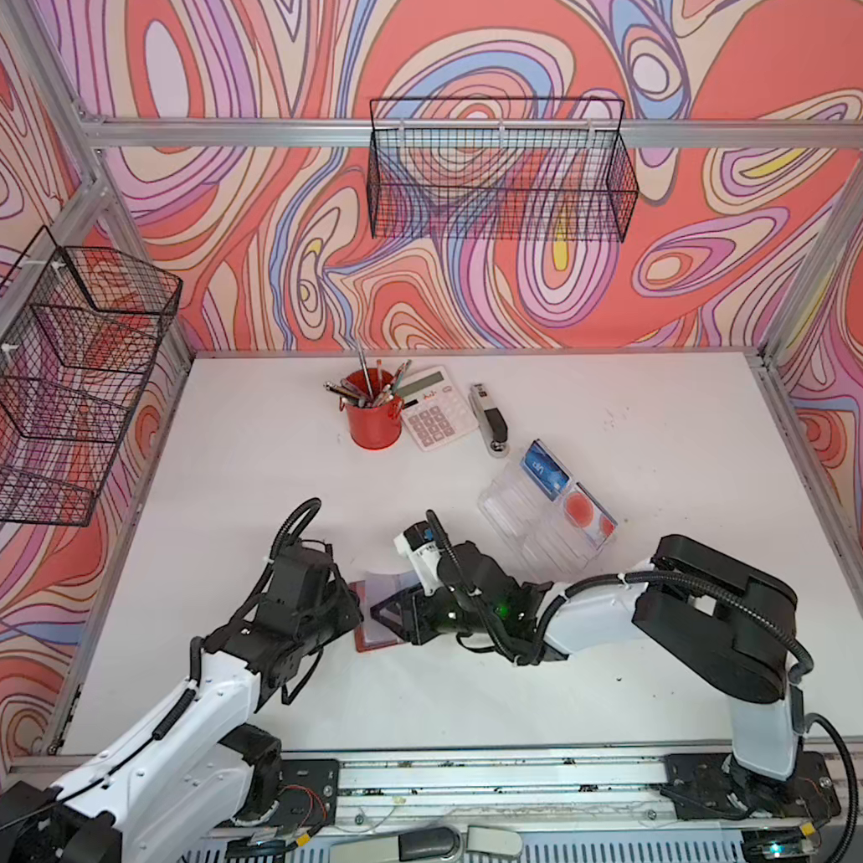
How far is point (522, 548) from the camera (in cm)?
95.3
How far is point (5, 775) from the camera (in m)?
0.76
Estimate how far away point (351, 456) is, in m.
1.10
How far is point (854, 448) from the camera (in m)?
1.03
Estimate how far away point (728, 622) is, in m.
0.51
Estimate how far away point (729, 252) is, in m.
1.12
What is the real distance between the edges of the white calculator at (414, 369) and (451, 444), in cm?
16.0
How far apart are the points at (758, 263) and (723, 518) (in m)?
0.49
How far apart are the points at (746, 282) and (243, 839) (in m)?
1.18
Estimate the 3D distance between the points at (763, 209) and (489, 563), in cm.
79.3
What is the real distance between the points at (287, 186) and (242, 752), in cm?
82.2
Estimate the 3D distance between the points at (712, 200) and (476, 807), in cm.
98.3
